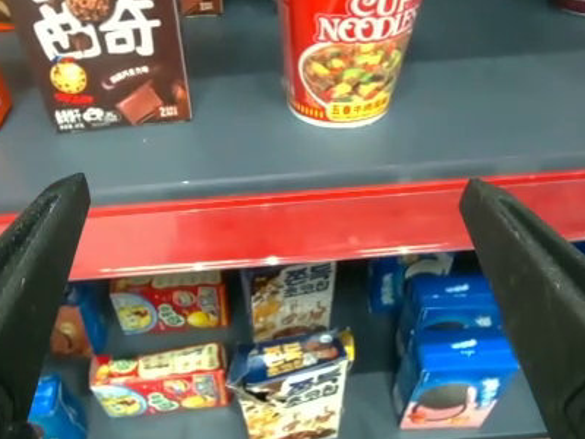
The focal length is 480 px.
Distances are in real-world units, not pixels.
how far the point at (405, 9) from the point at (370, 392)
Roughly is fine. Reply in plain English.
I get 50 cm.
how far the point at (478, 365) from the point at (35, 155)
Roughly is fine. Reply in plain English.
I get 46 cm.
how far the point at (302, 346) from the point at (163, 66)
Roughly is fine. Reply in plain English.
I get 32 cm.
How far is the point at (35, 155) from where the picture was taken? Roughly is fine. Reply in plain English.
Its depth is about 27 cm.
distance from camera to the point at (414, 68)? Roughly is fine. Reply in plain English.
36 cm.
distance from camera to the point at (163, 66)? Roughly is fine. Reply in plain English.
The depth is 27 cm.
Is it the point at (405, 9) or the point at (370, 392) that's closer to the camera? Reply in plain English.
The point at (405, 9) is closest.
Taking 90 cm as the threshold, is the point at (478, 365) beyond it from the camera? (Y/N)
N.
